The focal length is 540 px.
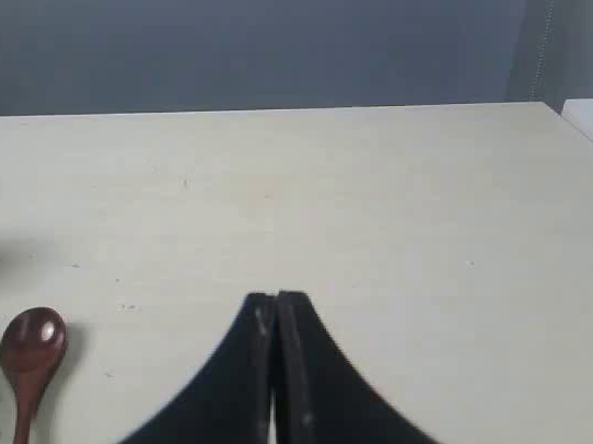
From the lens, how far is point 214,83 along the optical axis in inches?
35.66

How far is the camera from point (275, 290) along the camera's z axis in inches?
16.13

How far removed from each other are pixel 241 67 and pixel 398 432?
881mm

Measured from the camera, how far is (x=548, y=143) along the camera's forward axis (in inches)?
23.89

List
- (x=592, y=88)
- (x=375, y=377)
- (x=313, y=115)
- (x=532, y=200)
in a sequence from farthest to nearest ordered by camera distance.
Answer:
(x=592, y=88), (x=313, y=115), (x=532, y=200), (x=375, y=377)

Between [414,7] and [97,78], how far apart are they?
53.8 centimetres

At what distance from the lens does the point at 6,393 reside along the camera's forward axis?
0.335 m

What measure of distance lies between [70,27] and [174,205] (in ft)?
1.619

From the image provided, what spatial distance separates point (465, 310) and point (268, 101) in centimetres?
63.7

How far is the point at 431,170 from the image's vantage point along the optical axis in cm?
56.0

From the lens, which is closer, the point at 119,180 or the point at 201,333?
the point at 201,333

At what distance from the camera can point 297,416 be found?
0.075 m

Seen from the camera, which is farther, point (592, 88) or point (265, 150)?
point (592, 88)

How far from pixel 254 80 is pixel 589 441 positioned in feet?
2.433

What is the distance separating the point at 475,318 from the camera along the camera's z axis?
1.265 feet

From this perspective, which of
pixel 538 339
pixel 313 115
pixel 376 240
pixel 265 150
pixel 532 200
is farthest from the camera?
pixel 313 115

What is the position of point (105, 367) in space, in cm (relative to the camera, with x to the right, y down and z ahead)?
(-12.2, 9.3, 35.0)

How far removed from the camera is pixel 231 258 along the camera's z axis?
1.443 feet

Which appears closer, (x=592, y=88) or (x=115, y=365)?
(x=115, y=365)

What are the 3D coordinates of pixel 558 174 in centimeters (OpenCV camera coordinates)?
(26.2, -4.8, 55.0)

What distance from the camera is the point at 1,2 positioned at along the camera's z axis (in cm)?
79.4

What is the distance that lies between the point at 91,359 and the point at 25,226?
0.601 feet

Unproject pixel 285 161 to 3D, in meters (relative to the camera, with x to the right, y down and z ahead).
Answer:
(-0.012, -0.065, 0.577)
